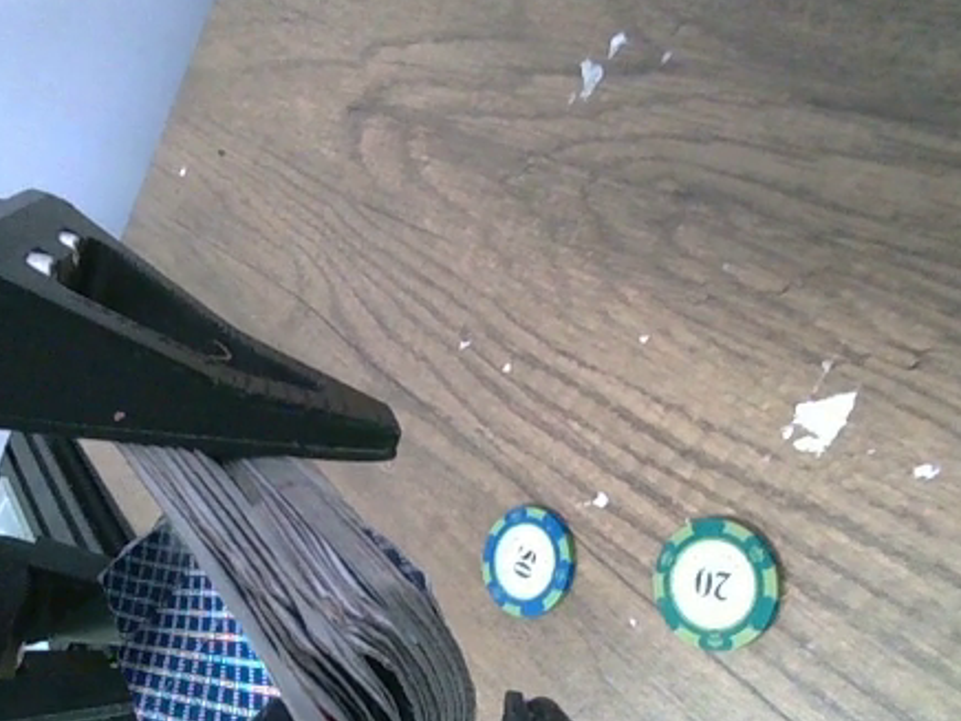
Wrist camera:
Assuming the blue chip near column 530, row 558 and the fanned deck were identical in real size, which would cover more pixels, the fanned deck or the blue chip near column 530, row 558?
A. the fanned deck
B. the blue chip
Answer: A. the fanned deck
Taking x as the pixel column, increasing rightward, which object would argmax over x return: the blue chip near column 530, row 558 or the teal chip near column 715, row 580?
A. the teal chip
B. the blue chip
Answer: A. the teal chip
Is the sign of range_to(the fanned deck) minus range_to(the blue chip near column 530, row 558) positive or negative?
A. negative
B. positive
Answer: A. negative
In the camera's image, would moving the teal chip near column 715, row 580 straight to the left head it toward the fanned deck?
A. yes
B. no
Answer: A. yes
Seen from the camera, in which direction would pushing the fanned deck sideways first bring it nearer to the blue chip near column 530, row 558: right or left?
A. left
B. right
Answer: B. right
